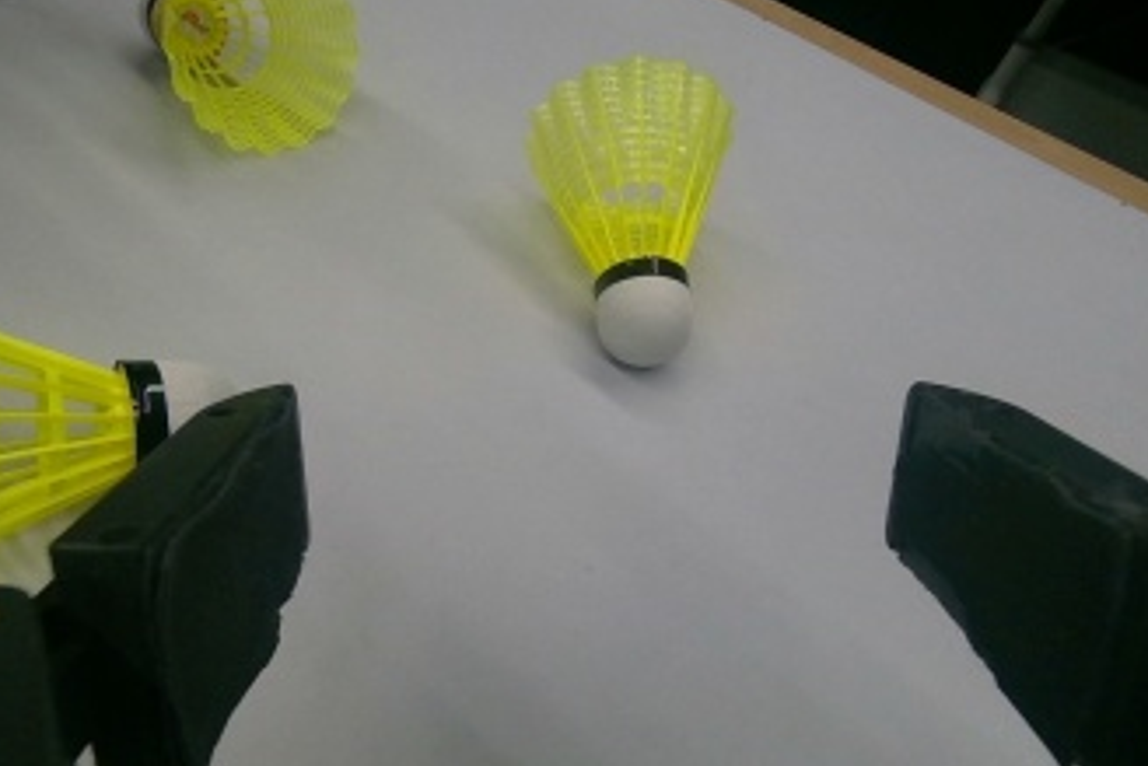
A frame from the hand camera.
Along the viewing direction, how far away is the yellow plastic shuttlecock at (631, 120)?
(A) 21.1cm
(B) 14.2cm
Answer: A
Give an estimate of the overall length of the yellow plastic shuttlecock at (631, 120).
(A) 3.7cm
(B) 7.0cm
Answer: B
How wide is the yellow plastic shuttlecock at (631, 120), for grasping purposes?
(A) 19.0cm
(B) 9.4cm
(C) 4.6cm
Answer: C
